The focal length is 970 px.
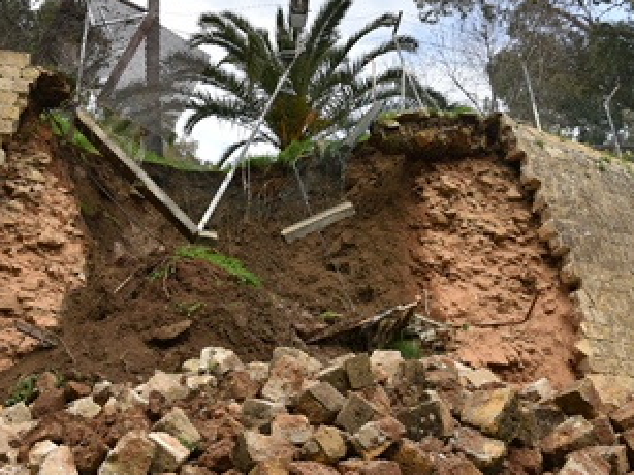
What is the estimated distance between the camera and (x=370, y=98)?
16354mm

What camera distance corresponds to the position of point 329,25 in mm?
16684

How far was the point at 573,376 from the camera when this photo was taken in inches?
491

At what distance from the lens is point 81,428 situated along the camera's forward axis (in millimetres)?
7932

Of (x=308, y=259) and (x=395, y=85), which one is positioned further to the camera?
(x=395, y=85)

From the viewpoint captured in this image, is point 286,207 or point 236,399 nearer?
point 236,399

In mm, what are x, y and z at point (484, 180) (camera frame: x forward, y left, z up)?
(13968, -2347, 791)

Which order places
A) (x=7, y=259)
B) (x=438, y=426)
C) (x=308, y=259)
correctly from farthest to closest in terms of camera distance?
(x=308, y=259) > (x=7, y=259) > (x=438, y=426)

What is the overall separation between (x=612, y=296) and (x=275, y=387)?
22.3 feet

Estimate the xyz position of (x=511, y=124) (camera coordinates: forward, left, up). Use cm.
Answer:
(1414, -274, 159)

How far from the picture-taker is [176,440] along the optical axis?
23.8 feet

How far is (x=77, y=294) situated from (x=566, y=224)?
267 inches

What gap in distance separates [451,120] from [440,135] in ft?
1.00

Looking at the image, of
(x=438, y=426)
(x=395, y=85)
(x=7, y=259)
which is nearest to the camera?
(x=438, y=426)

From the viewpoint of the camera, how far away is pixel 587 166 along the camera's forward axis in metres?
14.8

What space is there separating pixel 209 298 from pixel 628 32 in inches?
692

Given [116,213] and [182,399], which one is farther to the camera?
[116,213]

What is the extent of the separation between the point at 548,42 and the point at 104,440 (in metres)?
18.9

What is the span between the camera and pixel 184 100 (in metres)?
14.8

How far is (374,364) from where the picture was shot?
9165 millimetres

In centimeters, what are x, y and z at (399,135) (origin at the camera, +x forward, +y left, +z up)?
(1390, -115, 143)

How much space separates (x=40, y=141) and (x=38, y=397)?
12.0ft

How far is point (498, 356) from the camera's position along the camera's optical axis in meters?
12.4
